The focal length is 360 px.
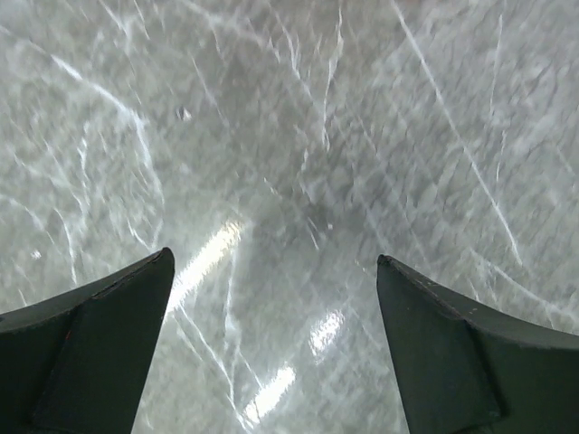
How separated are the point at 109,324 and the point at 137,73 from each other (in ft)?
0.91

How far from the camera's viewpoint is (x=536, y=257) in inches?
12.35

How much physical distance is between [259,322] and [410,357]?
0.696 ft

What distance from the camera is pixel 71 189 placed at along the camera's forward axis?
0.31 meters

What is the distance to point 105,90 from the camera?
0.31m

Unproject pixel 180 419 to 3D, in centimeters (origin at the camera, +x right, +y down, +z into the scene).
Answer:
(-9.4, 17.4, 30.5)

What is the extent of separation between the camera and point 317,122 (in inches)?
12.28

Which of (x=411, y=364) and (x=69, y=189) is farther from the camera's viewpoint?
(x=69, y=189)

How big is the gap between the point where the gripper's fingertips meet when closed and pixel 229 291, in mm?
171

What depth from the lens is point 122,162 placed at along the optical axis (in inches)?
12.12

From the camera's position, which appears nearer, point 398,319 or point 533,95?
point 398,319

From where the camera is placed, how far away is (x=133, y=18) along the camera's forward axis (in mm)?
310

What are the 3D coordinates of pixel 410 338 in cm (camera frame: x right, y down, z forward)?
(3.8, 3.8, 11.1)

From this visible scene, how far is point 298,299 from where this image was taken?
30.9 cm

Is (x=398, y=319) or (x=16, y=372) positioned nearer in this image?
(x=16, y=372)

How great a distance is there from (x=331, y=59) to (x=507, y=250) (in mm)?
232

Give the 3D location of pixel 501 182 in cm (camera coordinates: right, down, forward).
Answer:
(19.1, -3.3, 31.4)

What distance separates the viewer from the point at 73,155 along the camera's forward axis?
30.7cm

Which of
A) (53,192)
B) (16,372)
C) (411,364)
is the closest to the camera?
(16,372)

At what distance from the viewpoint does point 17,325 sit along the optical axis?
2.77 inches

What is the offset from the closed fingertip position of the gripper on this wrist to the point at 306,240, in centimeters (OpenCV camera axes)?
(2.2, 0.1, 16.1)

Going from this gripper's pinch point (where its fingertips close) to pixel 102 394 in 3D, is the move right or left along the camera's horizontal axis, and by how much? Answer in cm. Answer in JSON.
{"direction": "left", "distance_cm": 4.4}

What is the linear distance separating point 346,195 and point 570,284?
216 millimetres

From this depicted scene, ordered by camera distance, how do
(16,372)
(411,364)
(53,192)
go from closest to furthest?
(16,372) → (411,364) → (53,192)

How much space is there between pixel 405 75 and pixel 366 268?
176 mm

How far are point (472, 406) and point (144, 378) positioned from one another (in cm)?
10.0

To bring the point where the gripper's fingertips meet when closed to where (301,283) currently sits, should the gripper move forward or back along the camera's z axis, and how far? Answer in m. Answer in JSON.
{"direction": "forward", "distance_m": 0.160}
